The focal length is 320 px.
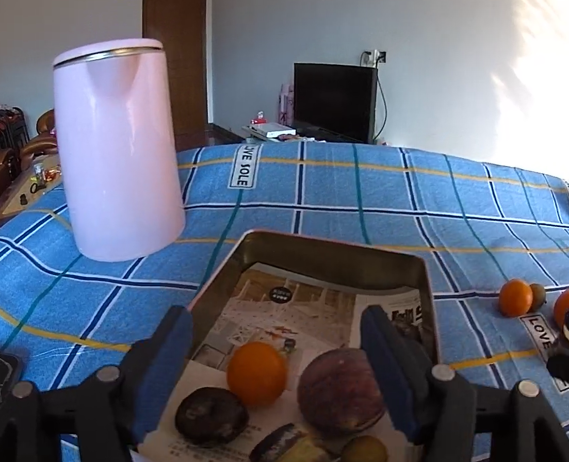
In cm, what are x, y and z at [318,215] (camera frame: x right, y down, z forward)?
(4.1, -1.8, 38.1)

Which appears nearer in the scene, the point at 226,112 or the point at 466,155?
the point at 466,155

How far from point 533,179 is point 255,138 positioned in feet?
6.94

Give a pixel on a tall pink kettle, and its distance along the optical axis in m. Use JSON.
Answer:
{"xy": [116, 155], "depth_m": 0.254}

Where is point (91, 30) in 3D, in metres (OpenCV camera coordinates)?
(-2.369, -2.487, 2.765)

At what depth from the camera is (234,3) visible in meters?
2.91

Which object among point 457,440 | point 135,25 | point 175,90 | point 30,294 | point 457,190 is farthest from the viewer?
point 175,90

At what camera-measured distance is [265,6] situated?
2.41 m

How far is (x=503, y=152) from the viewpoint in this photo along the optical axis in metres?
1.10

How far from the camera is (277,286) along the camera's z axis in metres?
0.26

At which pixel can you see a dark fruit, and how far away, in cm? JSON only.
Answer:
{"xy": [210, 416], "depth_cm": 13.6}

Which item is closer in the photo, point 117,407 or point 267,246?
point 117,407

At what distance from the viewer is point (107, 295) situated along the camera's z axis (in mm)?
242

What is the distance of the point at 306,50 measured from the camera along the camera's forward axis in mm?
2120

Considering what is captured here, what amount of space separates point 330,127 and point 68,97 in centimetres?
180.4

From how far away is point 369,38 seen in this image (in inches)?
62.15

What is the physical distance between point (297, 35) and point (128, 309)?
2.52 meters

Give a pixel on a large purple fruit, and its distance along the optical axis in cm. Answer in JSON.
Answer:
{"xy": [342, 398], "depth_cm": 13.3}

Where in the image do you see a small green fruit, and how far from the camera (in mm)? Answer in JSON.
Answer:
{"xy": [364, 460], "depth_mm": 120}

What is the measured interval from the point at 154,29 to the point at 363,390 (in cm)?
447.0

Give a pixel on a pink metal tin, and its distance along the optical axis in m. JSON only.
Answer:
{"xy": [424, 290], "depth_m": 0.211}

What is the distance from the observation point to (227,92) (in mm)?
3597
